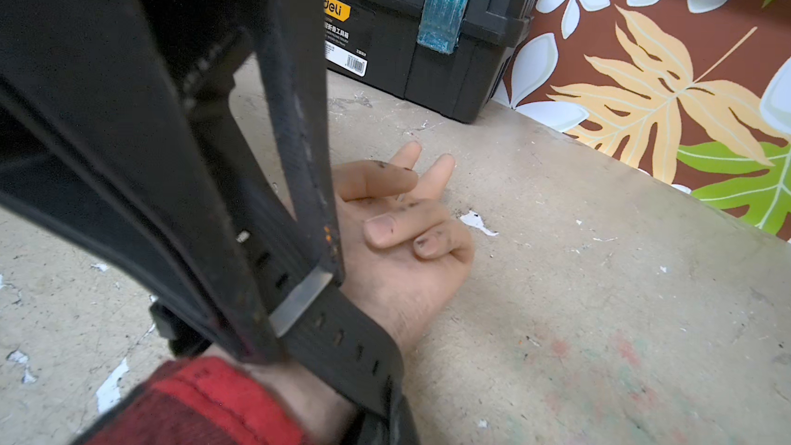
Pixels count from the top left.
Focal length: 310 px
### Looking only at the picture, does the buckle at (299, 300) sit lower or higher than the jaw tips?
higher

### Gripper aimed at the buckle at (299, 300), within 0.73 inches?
no

